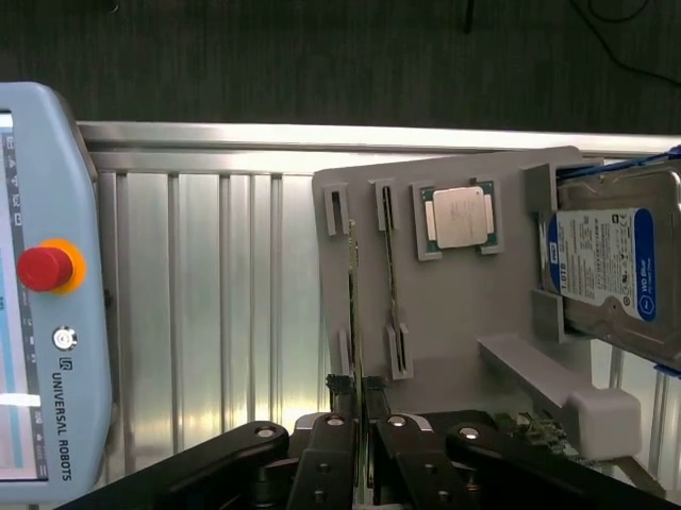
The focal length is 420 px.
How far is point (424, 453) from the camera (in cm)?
9.0
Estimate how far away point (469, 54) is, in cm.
114.7
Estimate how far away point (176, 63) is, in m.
1.124
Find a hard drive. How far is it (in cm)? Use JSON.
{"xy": [611, 241], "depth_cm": 23.7}
